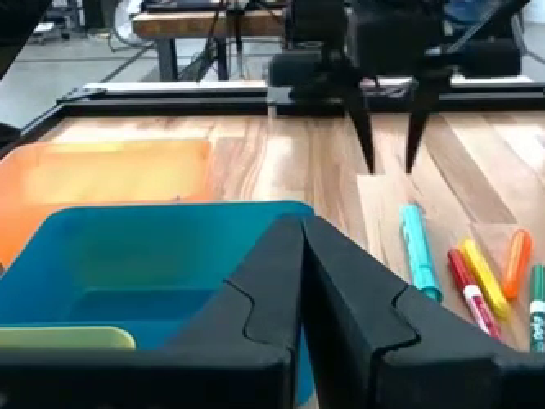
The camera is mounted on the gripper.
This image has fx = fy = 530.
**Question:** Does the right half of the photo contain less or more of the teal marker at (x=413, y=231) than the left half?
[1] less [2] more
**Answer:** 2

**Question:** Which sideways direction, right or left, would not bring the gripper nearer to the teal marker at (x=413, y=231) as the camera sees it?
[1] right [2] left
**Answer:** 2

